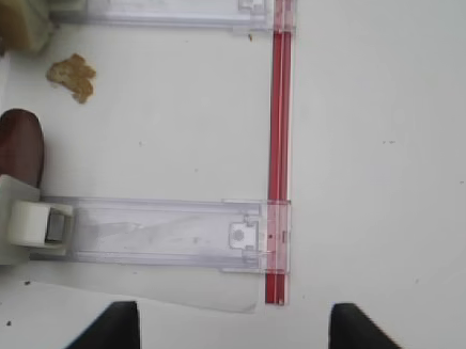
**How far off is the crumb seen at (70, 72) from the fingertips in each gripper direction?**
Left by 8.9 centimetres; up by 3.4 centimetres; forward by 19.4 centimetres

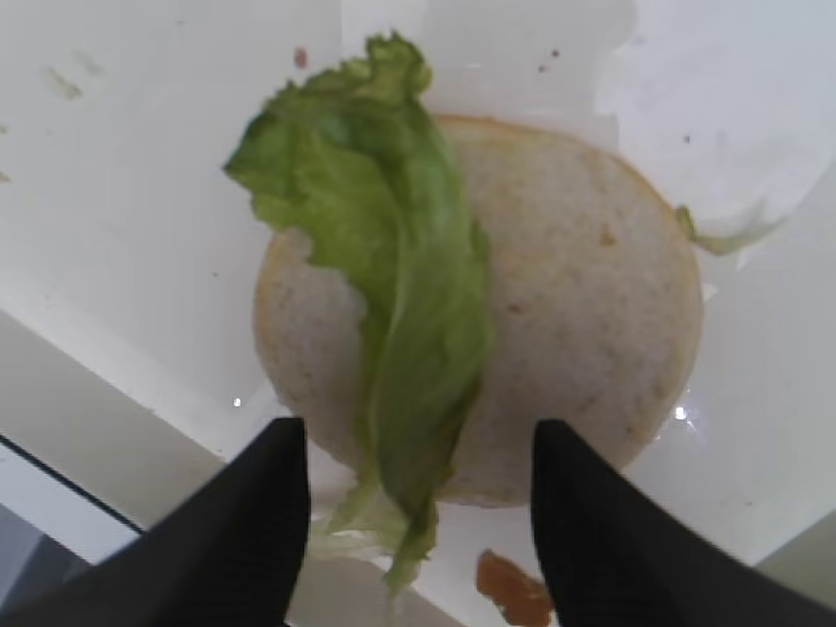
**How far off is the crumb seen at (301, 55) from the fingertips in each gripper direction?**
Left by 2.4 centimetres; up by 7.2 centimetres; forward by 3.9 centimetres

